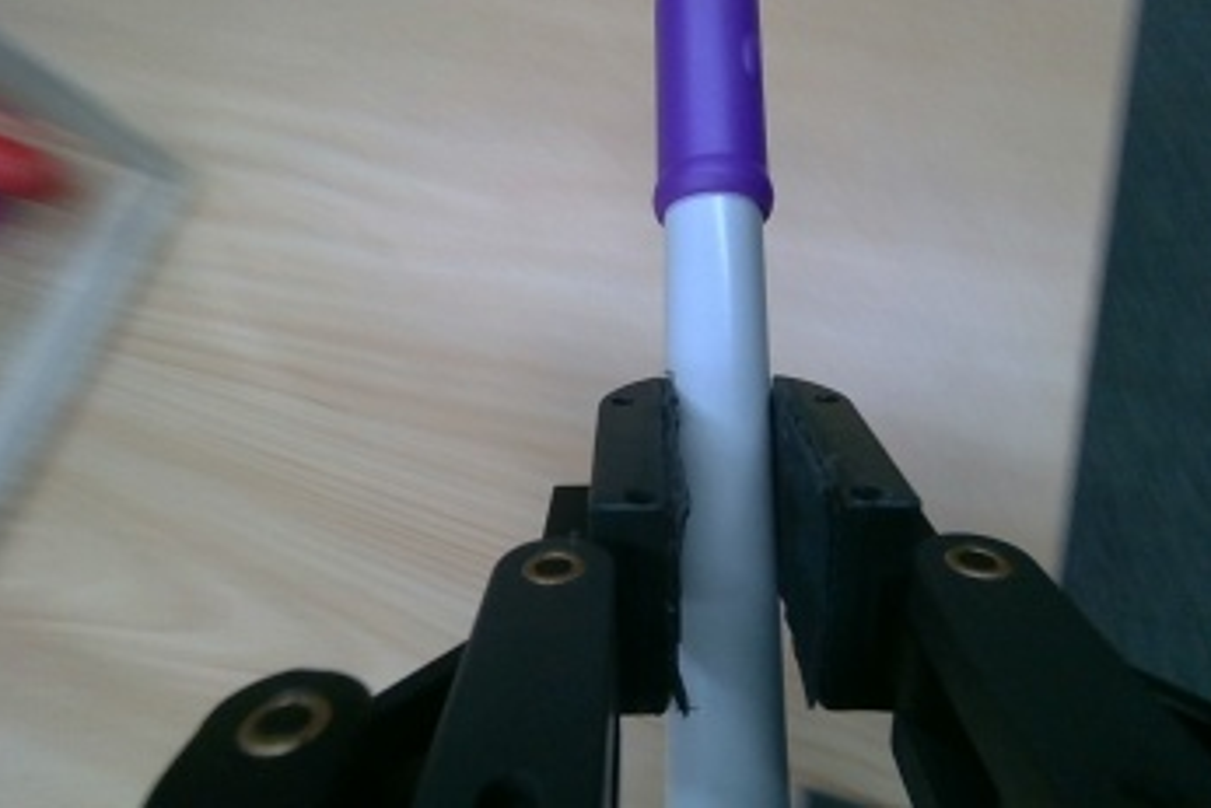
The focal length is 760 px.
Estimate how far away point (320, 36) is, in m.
0.239
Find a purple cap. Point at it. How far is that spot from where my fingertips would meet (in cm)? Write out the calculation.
Where the fingertips would meet: at (713, 432), depth ~ 11.2 cm
Purple cap: at (712, 138), depth ~ 11.2 cm
Forward = object depth - fingertip depth = 11.2 - 11.2 = 0.0 cm
Right of the fingertips ~ 0.0 cm
Down from the fingertips ~ -4.3 cm
Total distance = sqrt(forward**2 + right**2 + down**2) = sqrt(0.0**2 + 0.0**2 + (-4.3)**2) = 4.3 cm
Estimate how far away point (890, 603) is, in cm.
7.6
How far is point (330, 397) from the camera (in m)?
0.197
